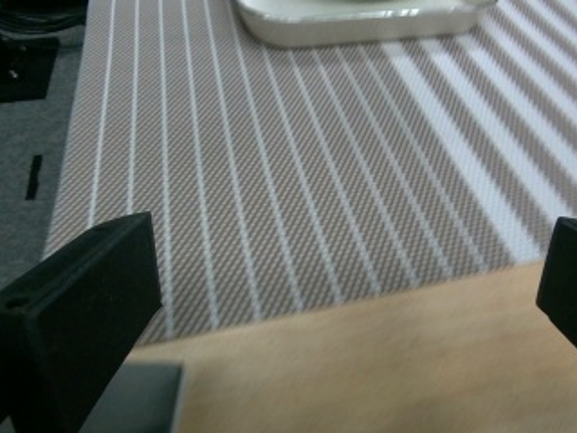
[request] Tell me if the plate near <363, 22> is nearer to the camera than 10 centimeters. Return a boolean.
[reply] false
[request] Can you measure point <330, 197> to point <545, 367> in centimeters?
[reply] around 8.8 centimeters
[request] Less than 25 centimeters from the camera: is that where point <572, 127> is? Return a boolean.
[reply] true
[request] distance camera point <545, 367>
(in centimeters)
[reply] around 11.0 centimeters
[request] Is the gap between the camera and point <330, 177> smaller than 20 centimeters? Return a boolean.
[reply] true
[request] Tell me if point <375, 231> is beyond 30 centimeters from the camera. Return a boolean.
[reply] false
